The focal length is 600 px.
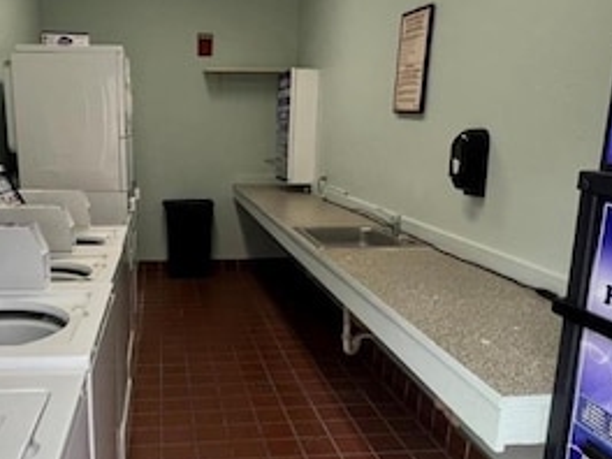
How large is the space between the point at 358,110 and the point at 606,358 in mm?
3203

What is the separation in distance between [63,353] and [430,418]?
2.12 metres

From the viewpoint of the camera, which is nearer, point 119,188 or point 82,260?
point 82,260

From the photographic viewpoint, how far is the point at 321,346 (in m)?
4.07

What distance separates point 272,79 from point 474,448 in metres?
4.23

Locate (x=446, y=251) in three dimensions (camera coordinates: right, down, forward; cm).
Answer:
(61, 11, 285)

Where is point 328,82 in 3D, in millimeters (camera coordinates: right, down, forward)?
(126, -1136, 4909)

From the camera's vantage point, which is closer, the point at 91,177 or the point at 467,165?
the point at 467,165

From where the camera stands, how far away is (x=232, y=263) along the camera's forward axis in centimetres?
616

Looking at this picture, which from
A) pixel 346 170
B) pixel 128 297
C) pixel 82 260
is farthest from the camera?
pixel 346 170

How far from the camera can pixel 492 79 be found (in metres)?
2.55

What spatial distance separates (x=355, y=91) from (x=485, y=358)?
301cm

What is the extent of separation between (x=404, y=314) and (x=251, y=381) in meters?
1.84

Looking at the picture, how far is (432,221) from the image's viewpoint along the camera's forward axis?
304cm

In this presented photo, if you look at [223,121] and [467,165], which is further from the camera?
[223,121]

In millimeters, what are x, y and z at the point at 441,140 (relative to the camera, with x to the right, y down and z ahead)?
(600, -401, 2973)

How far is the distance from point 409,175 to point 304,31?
111 inches

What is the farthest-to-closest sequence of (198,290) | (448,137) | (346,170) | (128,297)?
(198,290)
(346,170)
(128,297)
(448,137)

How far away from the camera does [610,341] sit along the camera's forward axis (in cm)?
116

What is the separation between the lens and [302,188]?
552 cm

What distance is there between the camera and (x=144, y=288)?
17.2ft

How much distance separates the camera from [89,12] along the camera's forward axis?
536cm

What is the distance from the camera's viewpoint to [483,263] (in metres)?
2.53
